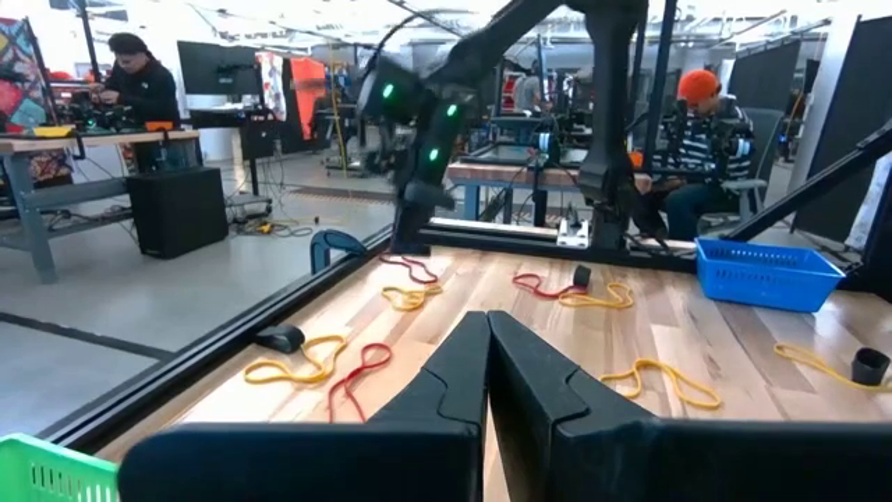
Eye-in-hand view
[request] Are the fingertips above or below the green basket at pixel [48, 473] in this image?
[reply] The fingertips appear above the green basket at pixel [48, 473] in the image.
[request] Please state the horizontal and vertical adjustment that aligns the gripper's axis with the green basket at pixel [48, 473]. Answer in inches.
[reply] The alignment correction needed for the green basket at pixel [48, 473] in the gripper's frame is 9.2 inches to the left and 5.6 inches down.
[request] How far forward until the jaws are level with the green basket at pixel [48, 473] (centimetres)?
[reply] The gripper's remaining advance to be level with the green basket at pixel [48, 473] is 9.5 centimetres.
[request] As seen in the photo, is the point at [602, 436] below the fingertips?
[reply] Yes.
